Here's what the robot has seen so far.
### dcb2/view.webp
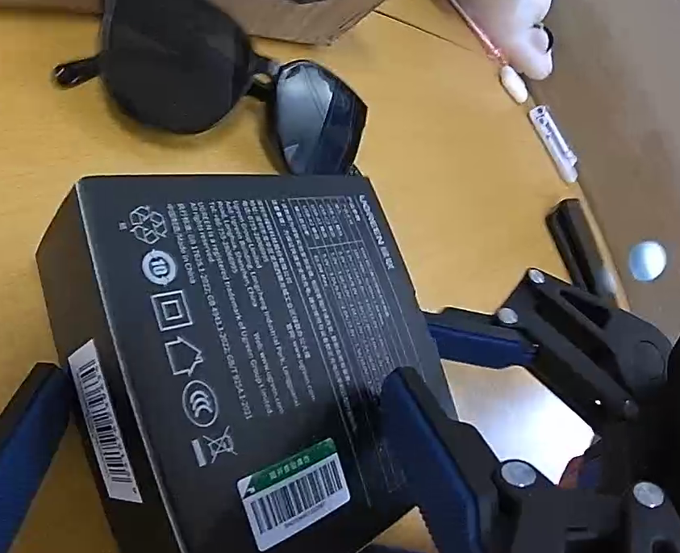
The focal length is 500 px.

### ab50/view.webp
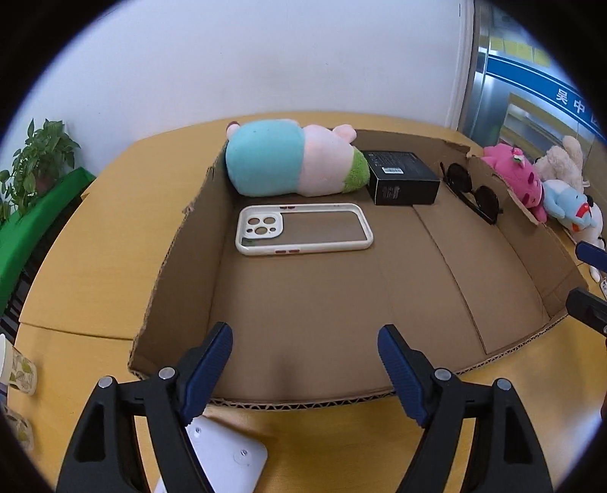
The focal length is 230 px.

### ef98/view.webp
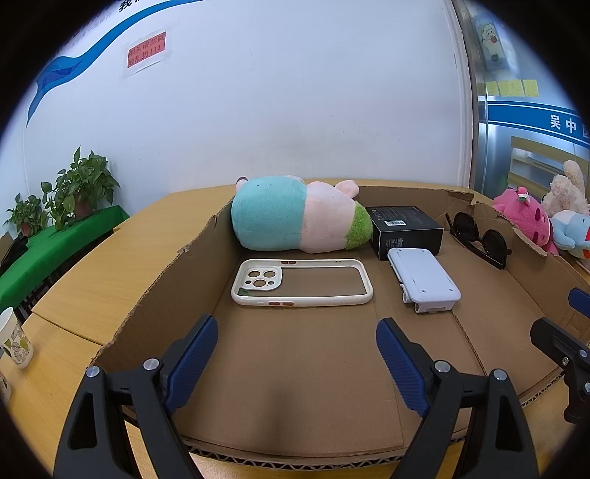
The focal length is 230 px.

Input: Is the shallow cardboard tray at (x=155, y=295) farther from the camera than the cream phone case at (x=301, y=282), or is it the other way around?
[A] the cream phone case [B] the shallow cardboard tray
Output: A
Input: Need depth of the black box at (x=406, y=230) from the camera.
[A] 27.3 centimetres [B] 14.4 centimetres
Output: A
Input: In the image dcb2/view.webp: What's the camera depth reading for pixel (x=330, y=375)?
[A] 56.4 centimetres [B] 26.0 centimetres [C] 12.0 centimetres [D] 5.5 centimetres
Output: C
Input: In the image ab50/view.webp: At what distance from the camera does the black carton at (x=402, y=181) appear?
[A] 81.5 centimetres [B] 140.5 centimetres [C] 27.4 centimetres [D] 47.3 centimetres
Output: C
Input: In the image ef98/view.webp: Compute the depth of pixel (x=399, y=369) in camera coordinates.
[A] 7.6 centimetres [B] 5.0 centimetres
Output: A
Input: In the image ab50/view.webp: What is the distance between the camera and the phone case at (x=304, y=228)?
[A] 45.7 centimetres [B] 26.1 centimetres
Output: B
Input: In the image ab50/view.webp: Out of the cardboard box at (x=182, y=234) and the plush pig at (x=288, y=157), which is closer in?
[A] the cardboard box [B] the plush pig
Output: A
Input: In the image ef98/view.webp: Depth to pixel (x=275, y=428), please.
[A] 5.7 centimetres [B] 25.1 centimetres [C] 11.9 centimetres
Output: C
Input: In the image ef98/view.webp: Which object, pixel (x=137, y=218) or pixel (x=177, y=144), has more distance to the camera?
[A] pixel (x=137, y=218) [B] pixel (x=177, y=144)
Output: B
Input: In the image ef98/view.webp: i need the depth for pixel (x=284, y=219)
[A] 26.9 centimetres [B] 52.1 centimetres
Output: A
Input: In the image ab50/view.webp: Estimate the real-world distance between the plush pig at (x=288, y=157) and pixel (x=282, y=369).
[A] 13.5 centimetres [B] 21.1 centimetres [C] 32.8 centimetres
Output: B
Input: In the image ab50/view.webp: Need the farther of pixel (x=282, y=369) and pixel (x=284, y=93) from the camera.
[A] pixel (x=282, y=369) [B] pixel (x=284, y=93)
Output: B
